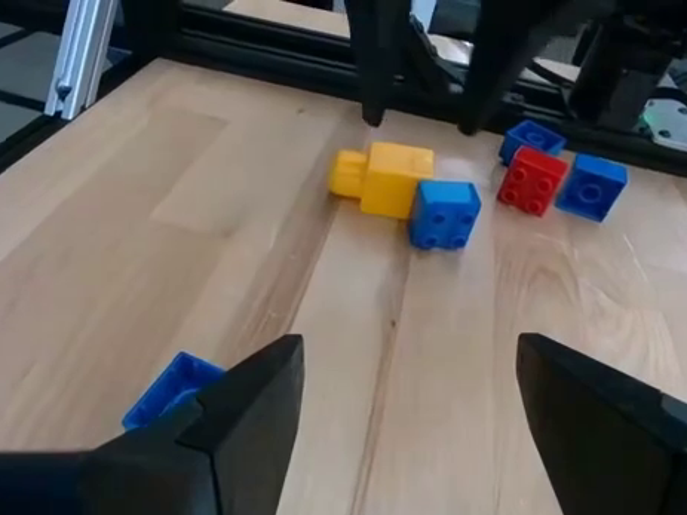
> Out of the yellow block near <377, 178> and the red block near <534, 175>, which is closer to where the gripper's fingertips are?
the yellow block
> Would the small blue block near <445, 208> have to move left to line up with the gripper?
yes
